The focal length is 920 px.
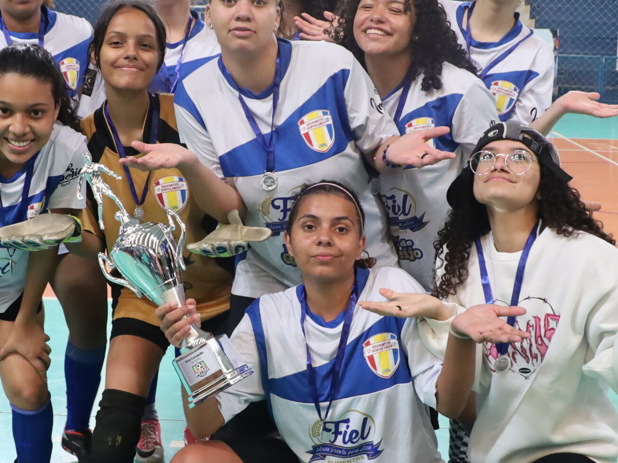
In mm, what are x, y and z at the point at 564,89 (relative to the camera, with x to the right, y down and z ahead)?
(5135, -2859, 18778)

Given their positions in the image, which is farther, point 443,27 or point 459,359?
point 443,27

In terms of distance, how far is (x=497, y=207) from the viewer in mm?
2525

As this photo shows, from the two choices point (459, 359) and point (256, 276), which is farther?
point (256, 276)

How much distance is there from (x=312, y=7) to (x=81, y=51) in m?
0.95

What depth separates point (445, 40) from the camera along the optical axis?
2.91 metres

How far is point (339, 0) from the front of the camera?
12.5 feet

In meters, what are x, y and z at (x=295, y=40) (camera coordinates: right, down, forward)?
(-0.05, -0.65, 3.15)

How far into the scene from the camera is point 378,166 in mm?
2797

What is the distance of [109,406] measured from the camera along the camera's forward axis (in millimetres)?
2785

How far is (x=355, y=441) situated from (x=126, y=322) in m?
0.90

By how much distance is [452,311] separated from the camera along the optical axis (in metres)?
2.45

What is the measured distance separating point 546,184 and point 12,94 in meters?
1.56

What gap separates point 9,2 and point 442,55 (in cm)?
157

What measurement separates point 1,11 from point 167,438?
1784mm

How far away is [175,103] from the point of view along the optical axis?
286cm

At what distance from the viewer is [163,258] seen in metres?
2.52

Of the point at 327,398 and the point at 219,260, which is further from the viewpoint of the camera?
the point at 219,260

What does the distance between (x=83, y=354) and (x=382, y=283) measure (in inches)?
50.1

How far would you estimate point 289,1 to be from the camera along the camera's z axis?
373 cm

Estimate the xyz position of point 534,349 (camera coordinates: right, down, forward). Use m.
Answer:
(0.59, 0.31, 2.42)
